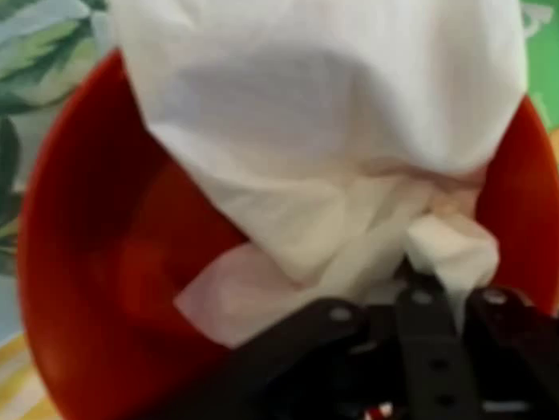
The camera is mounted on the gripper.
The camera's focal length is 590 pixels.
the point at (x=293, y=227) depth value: 15.1 cm
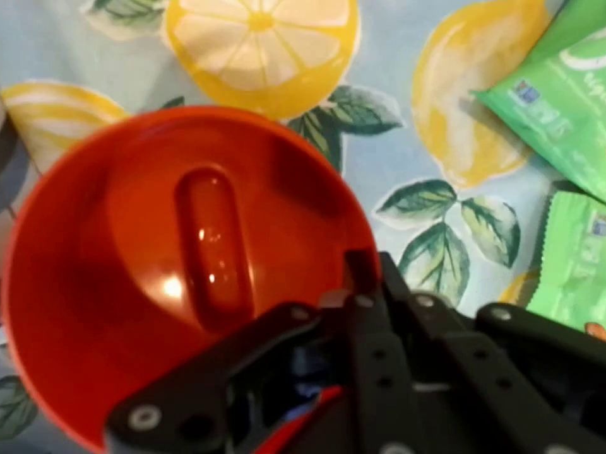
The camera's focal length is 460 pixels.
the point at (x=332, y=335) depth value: 12.2 cm
